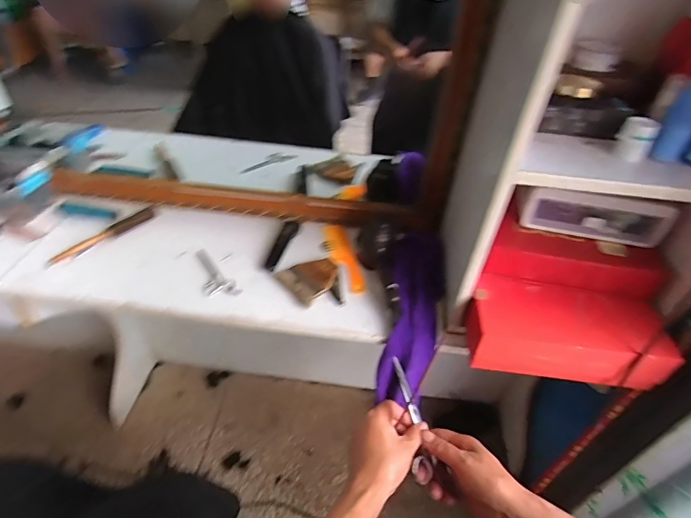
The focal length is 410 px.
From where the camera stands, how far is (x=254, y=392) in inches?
56.57

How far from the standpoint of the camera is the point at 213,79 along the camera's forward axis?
1.753 m

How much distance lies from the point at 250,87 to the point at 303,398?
4.210ft

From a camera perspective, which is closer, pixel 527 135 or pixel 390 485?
pixel 390 485

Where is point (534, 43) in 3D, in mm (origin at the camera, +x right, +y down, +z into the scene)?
(302, -343, 657)

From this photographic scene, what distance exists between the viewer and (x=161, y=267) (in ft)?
3.017

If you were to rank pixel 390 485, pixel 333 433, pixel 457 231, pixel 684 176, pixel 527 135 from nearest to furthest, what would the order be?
pixel 390 485 < pixel 527 135 < pixel 684 176 < pixel 457 231 < pixel 333 433

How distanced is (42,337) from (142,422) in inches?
19.10

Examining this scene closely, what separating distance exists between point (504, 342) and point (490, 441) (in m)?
0.847

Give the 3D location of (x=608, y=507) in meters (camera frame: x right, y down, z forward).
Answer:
(0.599, 0.566, 0.939)

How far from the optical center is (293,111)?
5.650 ft

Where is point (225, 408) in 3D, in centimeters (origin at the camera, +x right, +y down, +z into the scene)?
(-41.4, 51.7, 142.1)

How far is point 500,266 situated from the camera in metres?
0.768

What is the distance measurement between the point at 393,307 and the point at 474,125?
0.393m

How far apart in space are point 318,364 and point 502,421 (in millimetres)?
650

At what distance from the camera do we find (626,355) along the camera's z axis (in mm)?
677

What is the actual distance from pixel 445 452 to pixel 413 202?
68.7 centimetres

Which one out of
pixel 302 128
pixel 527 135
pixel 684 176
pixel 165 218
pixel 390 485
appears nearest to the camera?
pixel 390 485

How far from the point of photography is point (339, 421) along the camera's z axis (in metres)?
1.496

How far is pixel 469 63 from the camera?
761 mm

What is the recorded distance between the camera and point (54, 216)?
1.008m

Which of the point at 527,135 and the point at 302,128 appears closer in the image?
the point at 527,135

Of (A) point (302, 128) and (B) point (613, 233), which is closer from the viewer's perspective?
(B) point (613, 233)
